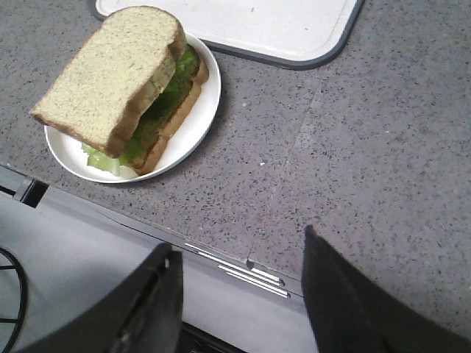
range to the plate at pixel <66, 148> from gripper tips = 30.3 centimetres
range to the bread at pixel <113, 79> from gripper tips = 25.1 centimetres
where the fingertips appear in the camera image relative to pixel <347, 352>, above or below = above
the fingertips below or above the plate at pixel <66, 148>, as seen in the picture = below
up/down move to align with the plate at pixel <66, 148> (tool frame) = down by 3.9 centimetres
